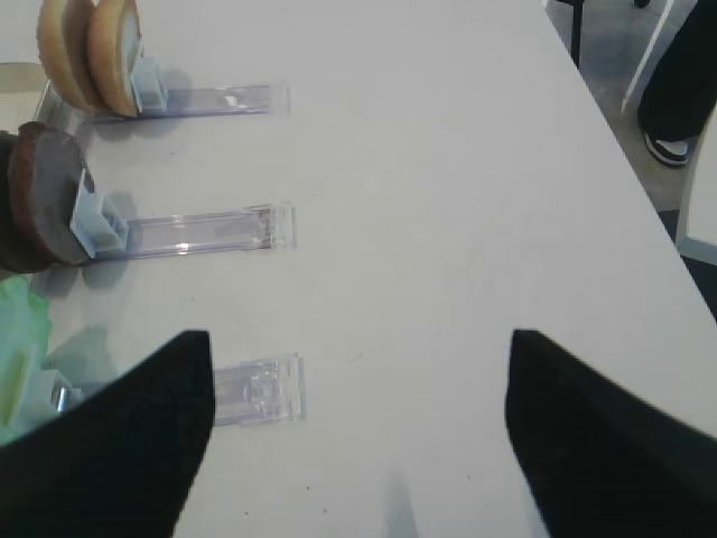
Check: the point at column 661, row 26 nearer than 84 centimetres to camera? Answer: No
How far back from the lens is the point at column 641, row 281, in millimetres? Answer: 379 millimetres
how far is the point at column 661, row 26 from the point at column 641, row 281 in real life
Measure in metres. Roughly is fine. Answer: 1.89 metres
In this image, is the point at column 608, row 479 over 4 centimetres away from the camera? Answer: Yes
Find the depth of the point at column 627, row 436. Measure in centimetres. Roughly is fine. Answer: 8 centimetres
